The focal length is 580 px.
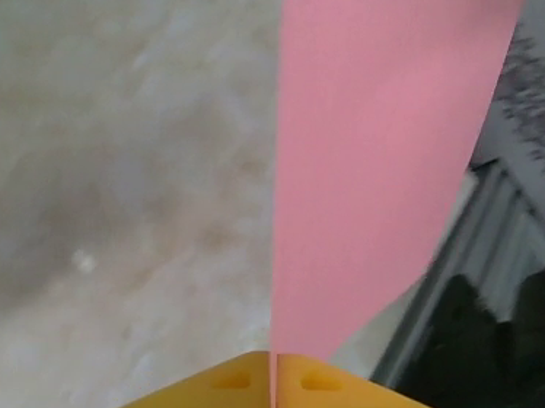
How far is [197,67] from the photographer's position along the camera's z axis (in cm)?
41.8

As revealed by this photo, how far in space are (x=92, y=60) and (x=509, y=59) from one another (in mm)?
461

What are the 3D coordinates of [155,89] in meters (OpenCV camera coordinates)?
(-0.080, -0.078, 0.387)

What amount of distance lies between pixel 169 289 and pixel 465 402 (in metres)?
0.233

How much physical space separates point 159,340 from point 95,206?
8.4 cm

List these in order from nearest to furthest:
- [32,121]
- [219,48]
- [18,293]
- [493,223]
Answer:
[18,293] → [32,121] → [219,48] → [493,223]

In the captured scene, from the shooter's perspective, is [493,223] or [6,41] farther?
[493,223]

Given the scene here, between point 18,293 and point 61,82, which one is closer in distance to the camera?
point 18,293

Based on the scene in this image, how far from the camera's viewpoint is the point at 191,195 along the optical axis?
375mm

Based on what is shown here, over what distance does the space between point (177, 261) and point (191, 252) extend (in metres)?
0.013

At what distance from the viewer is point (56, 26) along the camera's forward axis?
353 millimetres

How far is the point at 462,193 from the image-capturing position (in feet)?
1.982

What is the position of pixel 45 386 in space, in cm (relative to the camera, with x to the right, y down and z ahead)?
(-10.9, 8.8, 28.0)

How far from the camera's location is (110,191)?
0.338 m

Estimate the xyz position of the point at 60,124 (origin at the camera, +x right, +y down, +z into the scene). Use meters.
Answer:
(-0.124, -0.047, 0.332)

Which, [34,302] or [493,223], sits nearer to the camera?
[34,302]

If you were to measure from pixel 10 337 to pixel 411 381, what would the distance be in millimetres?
292

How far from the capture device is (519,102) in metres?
0.639

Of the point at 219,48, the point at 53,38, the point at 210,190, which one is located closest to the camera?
the point at 53,38

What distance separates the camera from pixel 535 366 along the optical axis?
36.2 cm

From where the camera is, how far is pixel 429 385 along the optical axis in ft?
1.438

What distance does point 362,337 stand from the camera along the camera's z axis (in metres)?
0.432

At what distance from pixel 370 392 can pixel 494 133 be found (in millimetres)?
650
